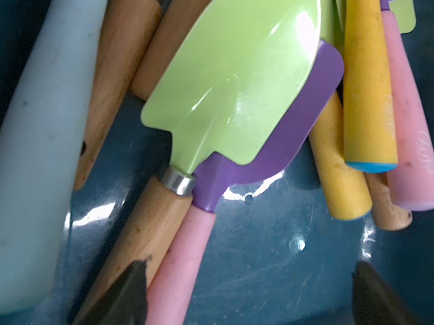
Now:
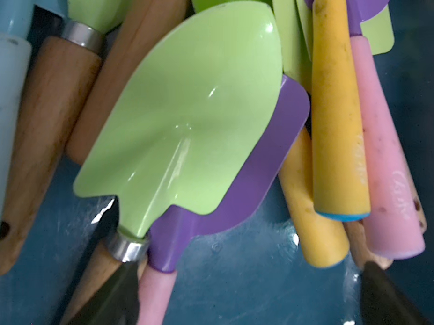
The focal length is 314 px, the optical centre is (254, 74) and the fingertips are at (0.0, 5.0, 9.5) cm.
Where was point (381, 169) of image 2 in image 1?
[407, 128]
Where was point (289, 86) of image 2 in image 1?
[324, 49]
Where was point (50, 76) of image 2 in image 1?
[123, 17]
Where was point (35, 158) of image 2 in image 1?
[108, 88]
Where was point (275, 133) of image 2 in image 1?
[310, 93]
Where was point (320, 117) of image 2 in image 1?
[354, 77]
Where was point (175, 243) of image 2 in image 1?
[215, 187]
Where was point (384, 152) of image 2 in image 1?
[410, 113]
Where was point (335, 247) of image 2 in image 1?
[360, 201]
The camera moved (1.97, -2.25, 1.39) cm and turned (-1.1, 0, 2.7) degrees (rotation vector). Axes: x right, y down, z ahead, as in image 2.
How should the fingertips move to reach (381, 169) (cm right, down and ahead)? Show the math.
Same point in image 1: (407, 128)
Lens distortion: small
With the camera's turn undone = (407, 128) rotated by (1.1, 0, -2.7) degrees = (409, 115)
Parallax in y = 115 - 169 = -54 px
Pixels from centre = 115 - 74 = 41 px
Depth = (focal length × move down - pixels from centre × move ahead) / parallax = (314 × (-2.25) - 41 × 1.39) / (-54) = (-706.5 - 56.99) / (-54) = -763.49 / (-54) = 14.1 cm
Right of the camera ≈ 5.7 cm
Down from the camera ≈ 4.0 cm
From the fingertips = (right, down, depth) - fingertips = (5.7, 4.0, 14.1) - (0.0, 5.0, 9.5) = (5.7, -1.0, 4.6) cm
Between the fingers? no
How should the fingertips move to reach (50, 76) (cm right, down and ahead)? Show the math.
Same point in image 1: (123, 17)
Lens distortion: small
With the camera's turn undone = (123, 17) rotated by (1.1, 0, -2.7) degrees = (120, 17)
Parallax in x = 120 - 50 = 70 px
Pixels from centre = 120 - 254 = -134 px
Depth = (focal length × move right - pixels from centre × move ahead) / parallax = (314 × 1.97 - (-134) × 1.39) / 70 = (618.58 - (-186.26)) / 70 = 804.84 / 70 = 11.5 cm
Right of the camera = (x - centre x) × depth / focal length = (50 - 254) × 11.5 / 314 = -7.5 cm
Down from the camera = (y - centre y) × depth / focal length = (76 - 74) × 11.5 / 314 = 0.1 cm
From the fingertips = (right, down, depth) - fingertips = (-7.5, 0.1, 11.5) - (0.0, 5.0, 9.5) = (-7.5, -4.9, 2.0) cm
Between the fingers? no
